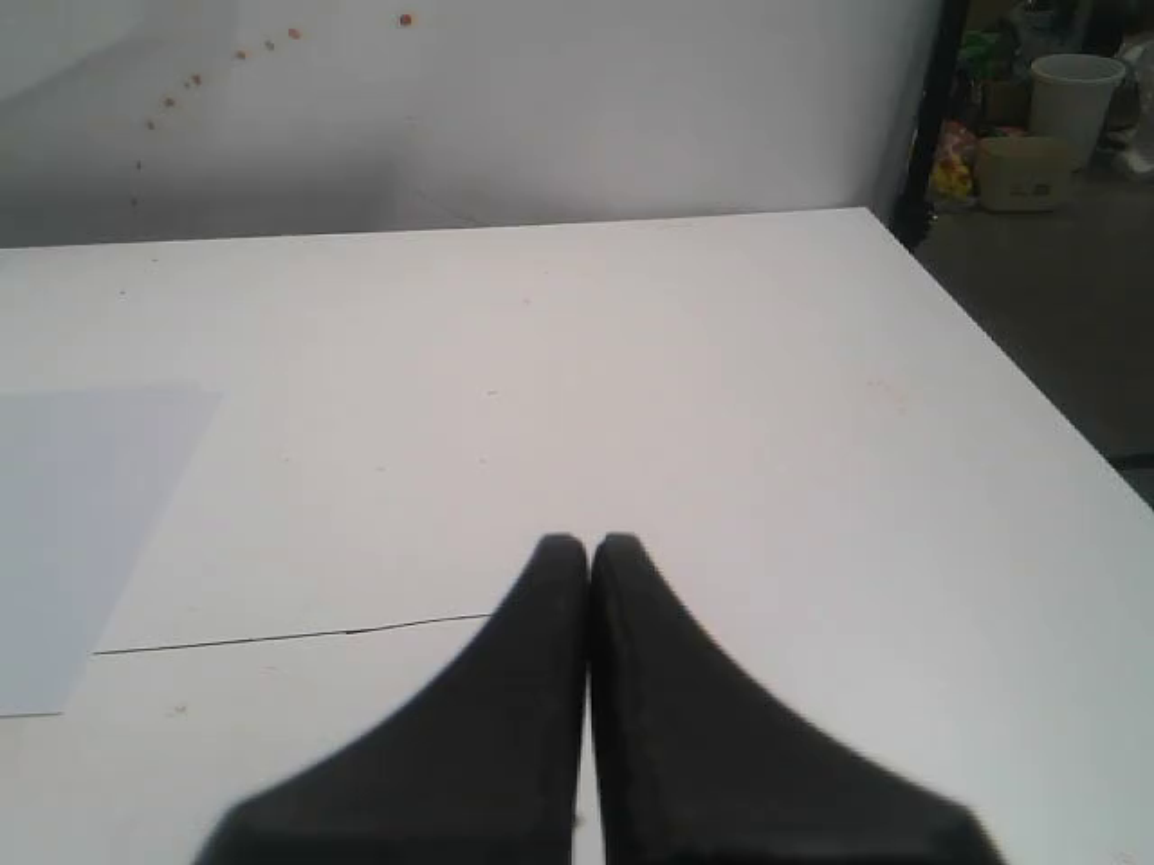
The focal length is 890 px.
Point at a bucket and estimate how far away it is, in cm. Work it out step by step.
Position in the image: (1075, 85)
Edge pixels: (1034, 88), (1104, 117)
Apparent span = √((1104 − 1034)² + (117 − 88)²) = 76 px
Physical span ≈ 22.7 cm
Depth = focal length × physical span / apparent span = 890 × 22.7 / 76 = 265.8 cm
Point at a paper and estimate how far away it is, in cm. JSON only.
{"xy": [94, 460], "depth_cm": 44.2}
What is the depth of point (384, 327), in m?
0.55
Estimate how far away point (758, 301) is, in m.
0.58
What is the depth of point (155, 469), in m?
0.44
